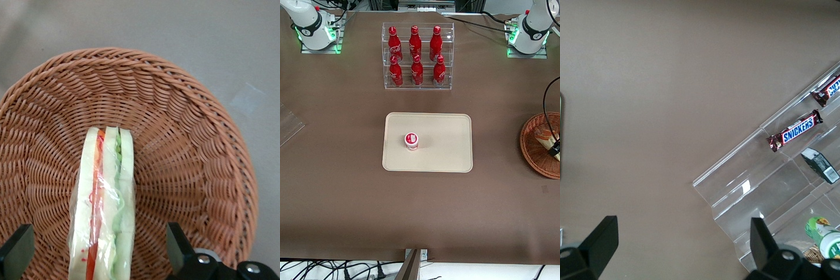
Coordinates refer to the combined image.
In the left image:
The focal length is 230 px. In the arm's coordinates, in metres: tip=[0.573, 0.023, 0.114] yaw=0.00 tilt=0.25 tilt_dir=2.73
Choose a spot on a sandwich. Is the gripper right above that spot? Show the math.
Sandwich: pixel (104, 203)
Spot straight below the gripper: (106, 206)
Gap right in the image ≈ -0.003 m
Gap up in the image ≈ 0.001 m
Image right, in the arm's axes = (cos(yaw), sin(yaw)) = (cos(0.00), sin(0.00)) = (1.000, 0.000)
Image up, in the arm's axes = (-sin(yaw), cos(yaw)) = (0.000, 1.000)
Move = gap right × image right + gap up × image up = -0.003 × (1.000, 0.000) + 0.001 × (0.000, 1.000) = (-0.003, 0.001) m
Goal = tip + move = (0.573, 0.023) + (-0.003, 0.001) = (0.570, 0.024) m
Distance to move = √((-0.003)² + 0.001²) = 0.003 m
Lined up (within 0.02 m)? 0.003 < 0.02, so yes
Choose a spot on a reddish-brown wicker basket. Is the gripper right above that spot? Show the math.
Reddish-brown wicker basket: pixel (189, 146)
Spot straight below the gripper: (106, 206)
Gap right in the image ≈ 0.071 m
Gap up in the image ≈ 0.043 m
Image right, in the arm's axes = (cos(yaw), sin(yaw)) = (cos(0.00), sin(0.00)) = (1.000, 0.000)
Image up, in the arm's axes = (-sin(yaw), cos(yaw)) = (0.000, 1.000)
Move = gap right × image right + gap up × image up = 0.071 × (1.000, 0.000) + 0.043 × (0.000, 1.000) = (0.071, 0.043) m
Goal = tip + move = (0.573, 0.023) + (0.071, 0.043) = (0.644, 0.066) m
Distance to move = √(0.071² + 0.043²) = 0.083 m
Lined up (within 0.02 m)? 0.083 ≥ 0.02, so no
